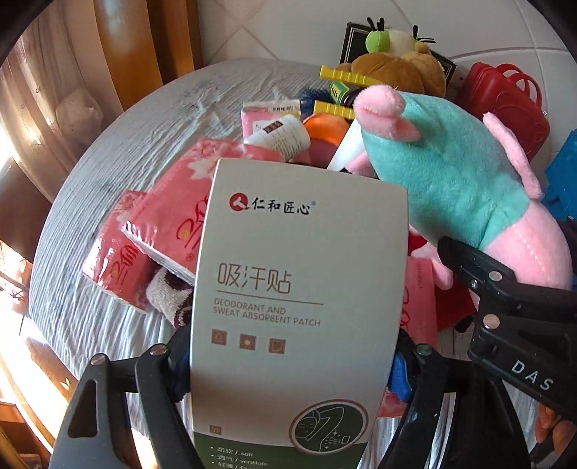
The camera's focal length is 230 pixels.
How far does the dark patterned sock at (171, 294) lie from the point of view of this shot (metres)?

0.172 metres

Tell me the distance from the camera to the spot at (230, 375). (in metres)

0.066 metres

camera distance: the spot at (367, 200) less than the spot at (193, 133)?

yep

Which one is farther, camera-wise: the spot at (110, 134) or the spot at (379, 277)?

the spot at (110, 134)

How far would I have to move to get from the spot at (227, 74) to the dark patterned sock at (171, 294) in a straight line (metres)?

0.611 metres

